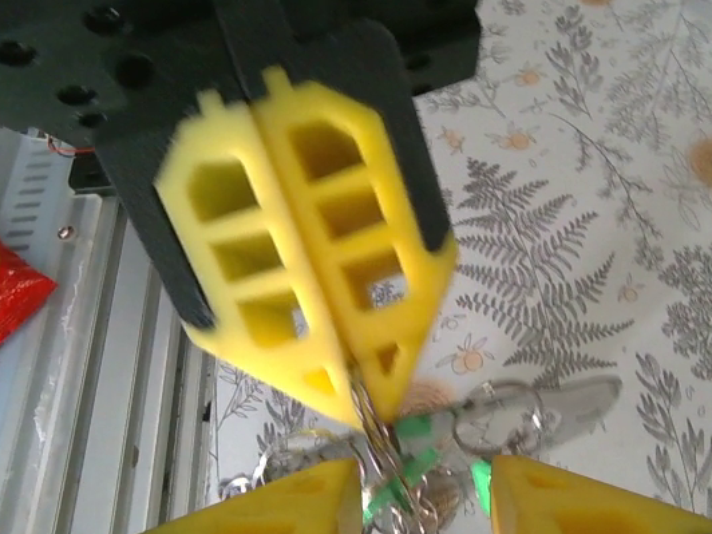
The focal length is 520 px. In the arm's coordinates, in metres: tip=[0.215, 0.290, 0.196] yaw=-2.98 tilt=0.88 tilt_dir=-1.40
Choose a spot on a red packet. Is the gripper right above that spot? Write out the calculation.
Red packet: at (19, 289)
Going straight down, the gripper lands at: (430, 512)
Offset right in the image ≈ -0.237 m
Offset up in the image ≈ 0.122 m
Image right, in the arm's axes = (cos(yaw), sin(yaw)) = (cos(-2.98), sin(-2.98)) = (-0.987, -0.161)
Image up, in the arm's axes = (-sin(yaw), cos(yaw)) = (0.161, -0.987)
Move = offset right × image right + offset up × image up = -0.237 × (-0.987, -0.161) + 0.122 × (0.161, -0.987) = (0.254, -0.082) m
Target = tip + move = (0.215, 0.290) + (0.254, -0.082) = (0.469, 0.208) m
Length of the move = √(0.254² + (-0.082)²) = 0.267 m
Lined up (within 0.02 m)? 0.267 ≥ 0.02, so no
